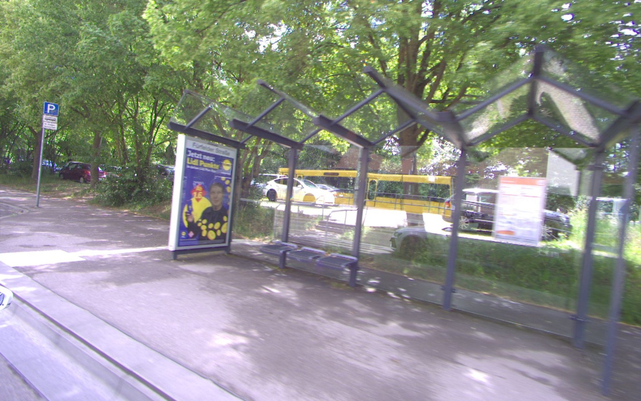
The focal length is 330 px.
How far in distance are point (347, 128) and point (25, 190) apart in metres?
22.6

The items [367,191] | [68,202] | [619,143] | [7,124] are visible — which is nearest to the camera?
[619,143]

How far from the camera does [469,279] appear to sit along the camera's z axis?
23.1 feet

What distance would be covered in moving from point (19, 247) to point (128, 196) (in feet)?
31.1

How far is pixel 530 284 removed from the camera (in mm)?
6855

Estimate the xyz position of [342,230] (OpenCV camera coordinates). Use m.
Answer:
(0.69, 0.68, 11.11)

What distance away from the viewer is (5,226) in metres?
7.82

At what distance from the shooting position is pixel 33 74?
11.7 metres

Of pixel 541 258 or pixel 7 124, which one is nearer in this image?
pixel 541 258

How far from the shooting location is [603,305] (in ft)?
19.2

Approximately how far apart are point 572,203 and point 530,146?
67.3 inches

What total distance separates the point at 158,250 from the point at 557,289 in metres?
8.08

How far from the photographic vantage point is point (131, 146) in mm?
16001

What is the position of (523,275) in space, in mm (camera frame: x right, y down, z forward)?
(4491, 1416, 7325)

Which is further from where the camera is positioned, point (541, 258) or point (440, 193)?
point (440, 193)

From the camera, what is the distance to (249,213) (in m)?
12.1

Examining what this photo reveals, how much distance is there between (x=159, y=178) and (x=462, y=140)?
1524 centimetres

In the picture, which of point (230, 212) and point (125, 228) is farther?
point (125, 228)

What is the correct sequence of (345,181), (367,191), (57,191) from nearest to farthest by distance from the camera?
(367,191) → (57,191) → (345,181)

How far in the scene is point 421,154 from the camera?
12966mm

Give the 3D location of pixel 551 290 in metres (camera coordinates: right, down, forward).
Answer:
(4.44, 1.51, 6.37)

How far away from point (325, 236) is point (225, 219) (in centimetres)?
423

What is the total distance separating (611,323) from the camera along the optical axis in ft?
17.0
